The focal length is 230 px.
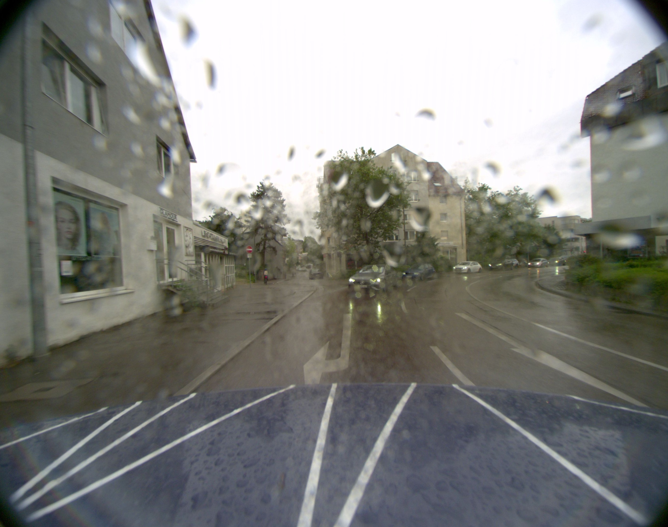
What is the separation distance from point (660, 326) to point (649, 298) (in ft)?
4.45

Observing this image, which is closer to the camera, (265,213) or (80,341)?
(80,341)

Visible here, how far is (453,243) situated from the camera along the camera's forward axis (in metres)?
35.1

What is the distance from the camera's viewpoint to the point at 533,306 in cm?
926

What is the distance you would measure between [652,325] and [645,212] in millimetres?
11114

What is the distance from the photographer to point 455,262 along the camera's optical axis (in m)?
35.9

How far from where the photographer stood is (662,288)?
22.4 feet

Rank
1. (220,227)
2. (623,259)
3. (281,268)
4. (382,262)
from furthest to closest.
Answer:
(281,268), (220,227), (382,262), (623,259)

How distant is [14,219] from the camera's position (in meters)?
3.83

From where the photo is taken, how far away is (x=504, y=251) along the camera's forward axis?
142ft

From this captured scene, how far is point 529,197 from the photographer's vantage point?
42642 mm

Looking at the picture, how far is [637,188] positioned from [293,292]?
19962mm

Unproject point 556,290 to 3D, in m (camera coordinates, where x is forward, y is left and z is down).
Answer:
(12.33, -11.63, 1.28)

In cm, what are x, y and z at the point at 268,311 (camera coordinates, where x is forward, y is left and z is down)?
(812, 231, 157)

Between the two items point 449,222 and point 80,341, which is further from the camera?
point 449,222

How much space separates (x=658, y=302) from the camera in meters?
6.93

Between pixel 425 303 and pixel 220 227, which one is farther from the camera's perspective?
pixel 220 227

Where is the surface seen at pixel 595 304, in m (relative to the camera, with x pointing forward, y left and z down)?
(9.10, -10.09, 1.48)

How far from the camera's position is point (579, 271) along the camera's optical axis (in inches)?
467

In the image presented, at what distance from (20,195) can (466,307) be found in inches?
456

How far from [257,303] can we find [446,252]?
122ft

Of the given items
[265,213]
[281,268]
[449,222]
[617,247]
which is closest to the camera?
[617,247]

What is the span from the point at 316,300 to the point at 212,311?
4189 millimetres
